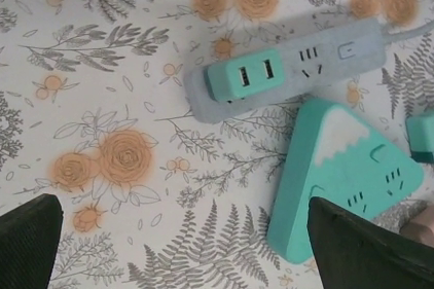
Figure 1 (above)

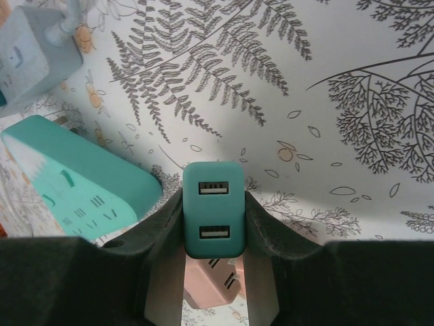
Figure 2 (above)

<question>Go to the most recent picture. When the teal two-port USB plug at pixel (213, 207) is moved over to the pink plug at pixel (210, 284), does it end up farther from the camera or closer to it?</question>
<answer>Farther</answer>
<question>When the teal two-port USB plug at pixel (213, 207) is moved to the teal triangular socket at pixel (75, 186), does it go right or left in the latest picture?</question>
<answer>Left</answer>
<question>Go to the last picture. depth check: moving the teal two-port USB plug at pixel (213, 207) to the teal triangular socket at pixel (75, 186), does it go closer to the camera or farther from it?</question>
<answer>Farther</answer>
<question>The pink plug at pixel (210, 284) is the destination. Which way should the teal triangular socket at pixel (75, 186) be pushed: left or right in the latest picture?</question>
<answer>Right</answer>
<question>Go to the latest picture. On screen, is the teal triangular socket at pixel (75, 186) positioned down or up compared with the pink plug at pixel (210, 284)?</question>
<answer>Up</answer>
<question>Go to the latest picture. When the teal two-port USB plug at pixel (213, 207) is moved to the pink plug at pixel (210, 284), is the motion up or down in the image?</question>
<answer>Down</answer>
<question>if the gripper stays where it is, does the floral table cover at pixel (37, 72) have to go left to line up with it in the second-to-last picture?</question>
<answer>No</answer>
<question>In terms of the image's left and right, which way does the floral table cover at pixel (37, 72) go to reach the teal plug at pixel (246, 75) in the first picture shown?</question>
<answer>Right</answer>
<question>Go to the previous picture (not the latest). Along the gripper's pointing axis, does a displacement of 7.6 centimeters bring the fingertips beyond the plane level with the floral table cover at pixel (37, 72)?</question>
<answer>No</answer>
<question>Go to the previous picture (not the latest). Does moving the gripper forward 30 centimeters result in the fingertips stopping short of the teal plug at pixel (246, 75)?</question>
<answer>No</answer>
